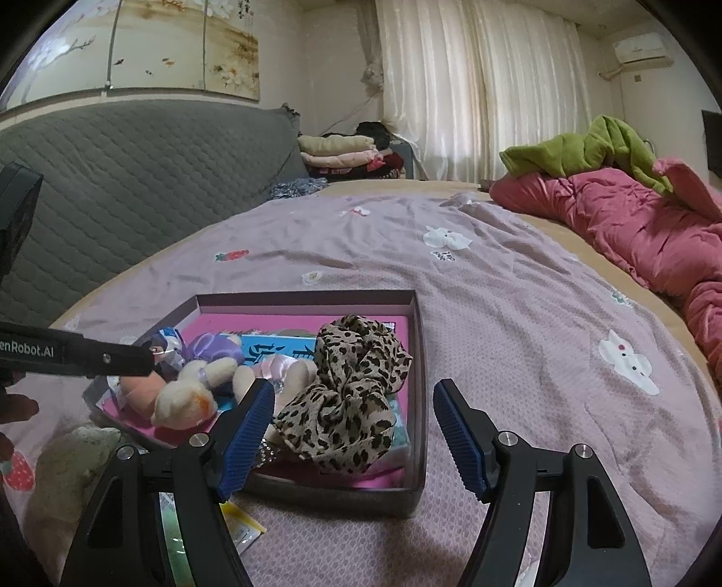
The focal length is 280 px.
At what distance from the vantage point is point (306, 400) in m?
0.139

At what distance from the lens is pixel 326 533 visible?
0.378 ft

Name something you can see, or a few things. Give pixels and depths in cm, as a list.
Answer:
- purple-print packet (165, 343): 22.6 cm

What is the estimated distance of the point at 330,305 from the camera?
1.063 feet

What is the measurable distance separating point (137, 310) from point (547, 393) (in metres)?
0.558

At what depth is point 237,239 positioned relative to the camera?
625mm

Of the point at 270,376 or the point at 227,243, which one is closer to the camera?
the point at 270,376

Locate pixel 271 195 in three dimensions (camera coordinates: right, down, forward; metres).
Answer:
(-0.431, -0.578, 1.290)

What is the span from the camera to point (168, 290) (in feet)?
1.381

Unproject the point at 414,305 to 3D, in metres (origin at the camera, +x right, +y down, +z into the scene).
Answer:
(0.062, -0.004, 0.293)

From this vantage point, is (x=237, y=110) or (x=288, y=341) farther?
(x=237, y=110)

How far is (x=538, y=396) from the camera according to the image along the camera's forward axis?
0.598 feet

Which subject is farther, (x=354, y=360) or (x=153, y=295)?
(x=153, y=295)

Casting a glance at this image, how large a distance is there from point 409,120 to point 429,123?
0.191 meters

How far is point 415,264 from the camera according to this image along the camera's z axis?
408 mm

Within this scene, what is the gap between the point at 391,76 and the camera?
6.355 feet

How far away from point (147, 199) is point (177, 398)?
80.9 cm

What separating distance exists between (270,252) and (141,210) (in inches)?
20.95
